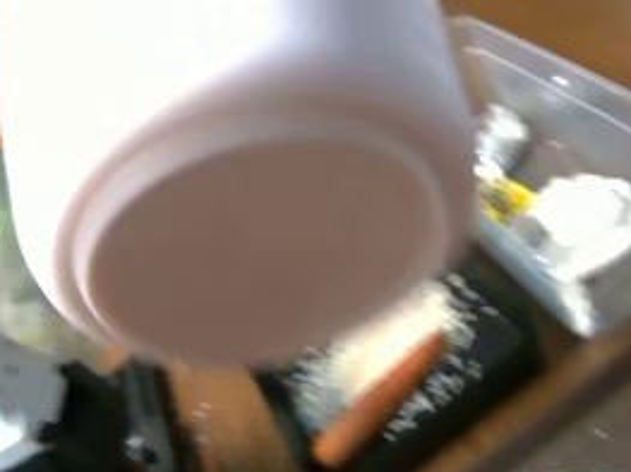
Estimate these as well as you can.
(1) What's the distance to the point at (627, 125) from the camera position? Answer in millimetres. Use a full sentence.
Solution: From where the picture was taken, the point at (627, 125) is about 535 millimetres away.
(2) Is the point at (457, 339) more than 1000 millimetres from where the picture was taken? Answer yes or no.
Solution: No
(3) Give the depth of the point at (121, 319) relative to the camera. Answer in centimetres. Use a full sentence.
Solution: The camera sees the point at (121, 319) at a depth of 10.2 centimetres.
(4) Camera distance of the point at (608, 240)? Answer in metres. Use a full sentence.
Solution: Relative to the camera, the point at (608, 240) sits at a depth of 0.493 metres.
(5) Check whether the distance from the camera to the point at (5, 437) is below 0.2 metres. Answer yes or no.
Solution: No
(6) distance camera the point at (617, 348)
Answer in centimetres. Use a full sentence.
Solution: The point at (617, 348) lies at roughly 49.9 centimetres from the camera.
